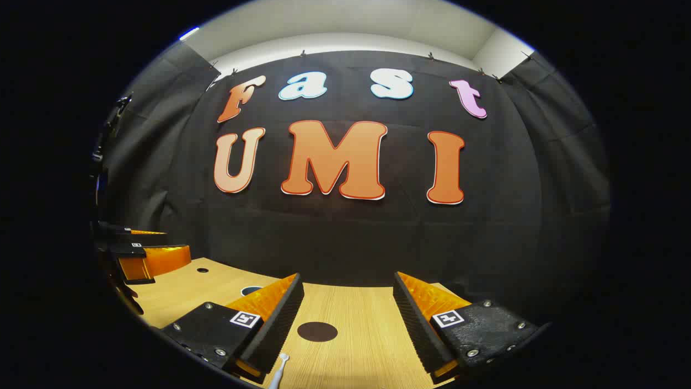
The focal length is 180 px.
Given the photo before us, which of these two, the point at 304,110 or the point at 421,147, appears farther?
the point at 304,110

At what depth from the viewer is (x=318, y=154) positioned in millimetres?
598

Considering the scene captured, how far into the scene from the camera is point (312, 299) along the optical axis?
44.6cm

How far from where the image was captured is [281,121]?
25.18 inches

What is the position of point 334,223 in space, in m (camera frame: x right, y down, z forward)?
(-0.037, 0.109, 0.585)

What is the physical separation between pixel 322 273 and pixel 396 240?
29.9 centimetres

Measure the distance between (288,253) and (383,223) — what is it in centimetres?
36.8

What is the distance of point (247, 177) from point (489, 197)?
0.966 meters

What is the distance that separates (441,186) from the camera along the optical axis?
53.8 cm

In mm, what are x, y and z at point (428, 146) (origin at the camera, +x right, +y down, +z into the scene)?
(294, -195, 555)

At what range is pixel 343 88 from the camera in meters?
0.628

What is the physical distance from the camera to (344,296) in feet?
1.585

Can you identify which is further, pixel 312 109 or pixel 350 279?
pixel 312 109

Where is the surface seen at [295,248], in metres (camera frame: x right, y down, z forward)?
(-0.181, 0.219, 0.596)

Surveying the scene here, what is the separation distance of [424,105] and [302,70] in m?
0.639

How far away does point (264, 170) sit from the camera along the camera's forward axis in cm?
62.9

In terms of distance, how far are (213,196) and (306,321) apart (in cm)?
71.1

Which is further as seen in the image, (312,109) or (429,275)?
(312,109)

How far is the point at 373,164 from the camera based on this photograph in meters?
0.571

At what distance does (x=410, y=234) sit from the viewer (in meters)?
0.552

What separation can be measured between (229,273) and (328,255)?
1.408ft
